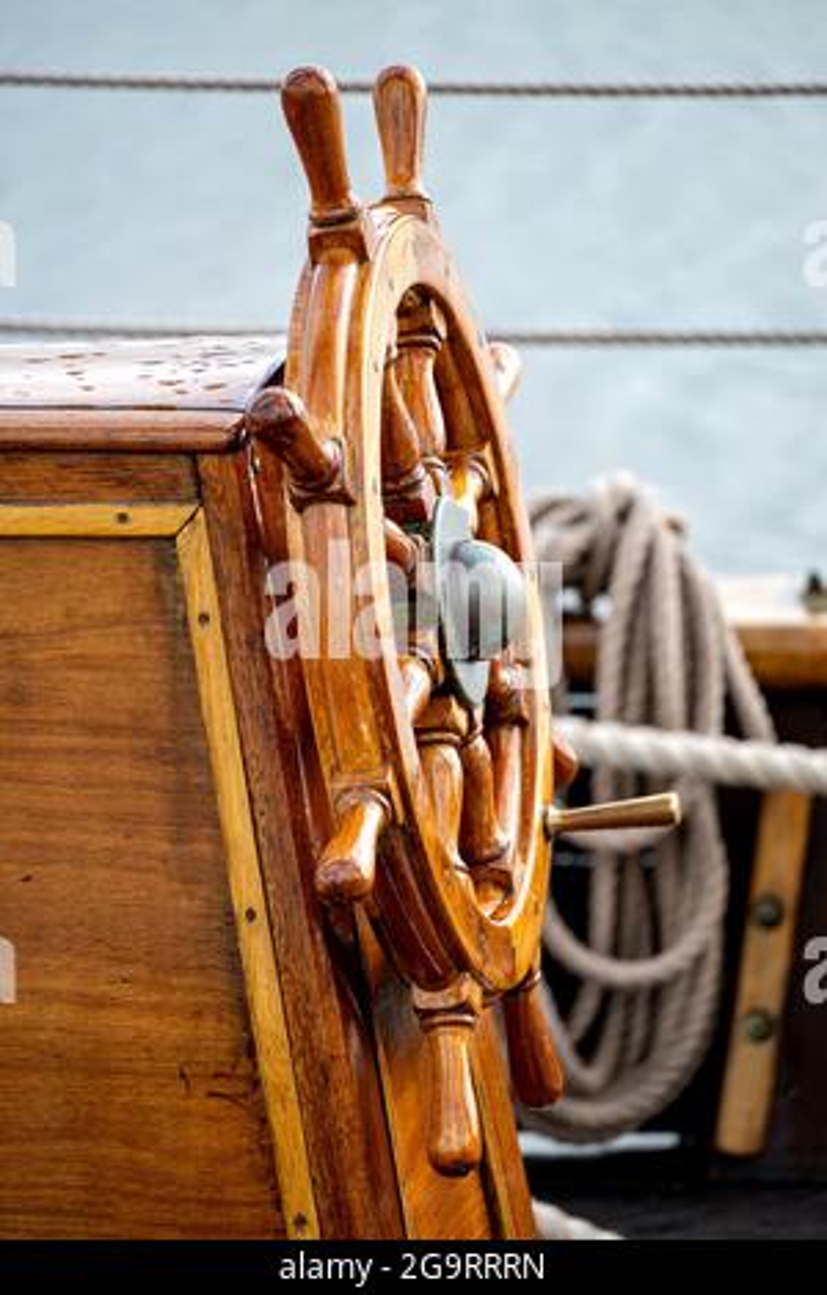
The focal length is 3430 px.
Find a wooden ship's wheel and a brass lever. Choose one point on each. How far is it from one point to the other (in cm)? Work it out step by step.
Wooden ship's wheel: at (414, 604), depth ≈ 276.5 cm
Brass lever: at (616, 814), depth ≈ 301.1 cm
Difference across the image ≈ 25.3 cm
Depth difference = 301.1 - 276.5 = 24.6 cm
Straight-line distance = √(difference across the image² + depth difference²) = √(25.3² + 24.6²) = 35.3 cm
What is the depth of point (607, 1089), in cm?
427.7
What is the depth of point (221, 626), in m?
2.674
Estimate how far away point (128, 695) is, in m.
2.699
